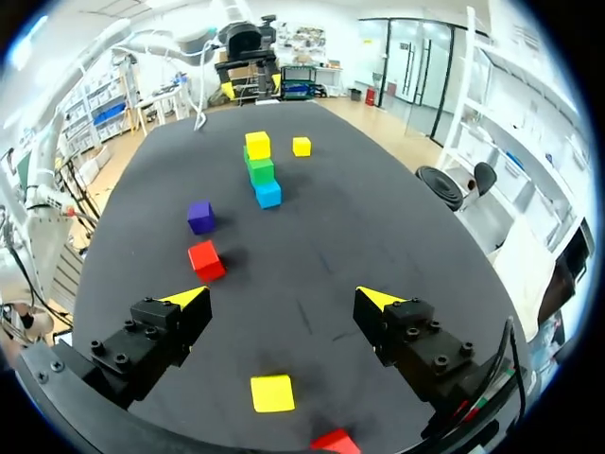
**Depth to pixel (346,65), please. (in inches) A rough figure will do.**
145 inches

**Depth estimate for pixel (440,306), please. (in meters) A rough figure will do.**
0.18 meters

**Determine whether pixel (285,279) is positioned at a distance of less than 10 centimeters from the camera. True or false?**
False

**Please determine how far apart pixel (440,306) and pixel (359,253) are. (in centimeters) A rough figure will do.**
13 centimeters

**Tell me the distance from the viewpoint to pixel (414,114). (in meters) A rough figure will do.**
2.72 meters

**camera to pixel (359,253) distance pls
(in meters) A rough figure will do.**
0.24 meters

